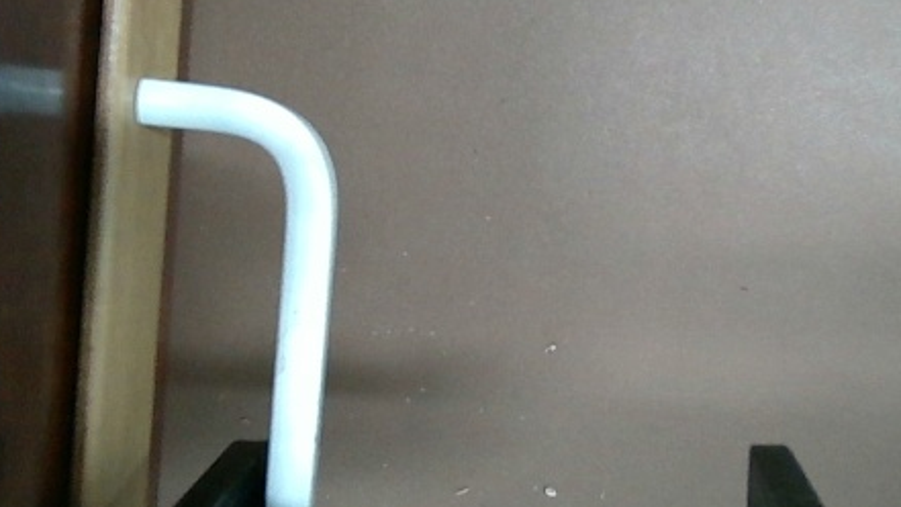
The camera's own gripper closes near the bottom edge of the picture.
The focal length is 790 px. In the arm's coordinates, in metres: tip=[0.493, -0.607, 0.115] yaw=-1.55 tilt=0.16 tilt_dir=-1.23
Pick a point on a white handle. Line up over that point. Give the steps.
White handle: pixel (164, 105)
Going straight down, the gripper lands at: (485, 347)
Gap right in the image ≈ -0.057 m
Gap up in the image ≈ 0.078 m
Image right, in the arm's axes = (cos(yaw), sin(yaw)) = (cos(-1.55), sin(-1.55)) = (0.021, -1.000)
Image up, in the arm's axes = (-sin(yaw), cos(yaw)) = (1.000, 0.021)
Move = gap right × image right + gap up × image up = -0.057 × (0.021, -1.000) + 0.078 × (1.000, 0.021) = (0.077, 0.059) m
New position = tip + move = (0.493, -0.607) + (0.077, 0.059) = (0.570, -0.548) m
Distance to move = √(0.077² + 0.059²) = 0.097 m
Lined up already (within 0.02 m)? 0.097 ≥ 0.02, so no
